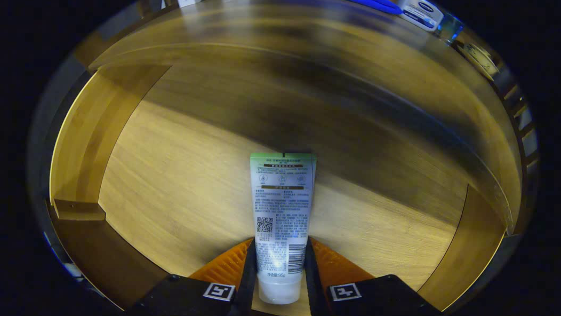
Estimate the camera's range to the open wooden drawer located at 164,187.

About 14.5 cm from the camera.

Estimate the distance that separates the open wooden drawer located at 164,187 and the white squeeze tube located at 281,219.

Around 12.1 cm.

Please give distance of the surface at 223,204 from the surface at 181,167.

The distance is about 5.9 cm.

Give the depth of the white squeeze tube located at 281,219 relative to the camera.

The white squeeze tube located at 281,219 sits about 12.8 cm away.

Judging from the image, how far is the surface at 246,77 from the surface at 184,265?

Looks like 23.8 cm.

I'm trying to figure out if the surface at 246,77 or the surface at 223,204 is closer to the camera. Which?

The nearer one is the surface at 223,204.

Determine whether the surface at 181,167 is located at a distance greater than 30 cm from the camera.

no

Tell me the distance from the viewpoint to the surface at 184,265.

About 12.6 cm.

